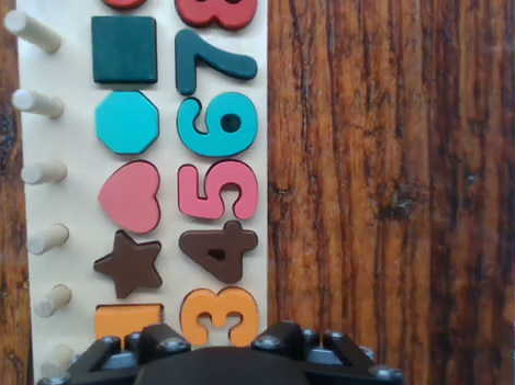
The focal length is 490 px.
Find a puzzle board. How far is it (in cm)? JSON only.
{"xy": [59, 138], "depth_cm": 29.1}
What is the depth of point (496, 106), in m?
0.30
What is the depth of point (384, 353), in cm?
31.5
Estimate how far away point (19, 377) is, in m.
0.31
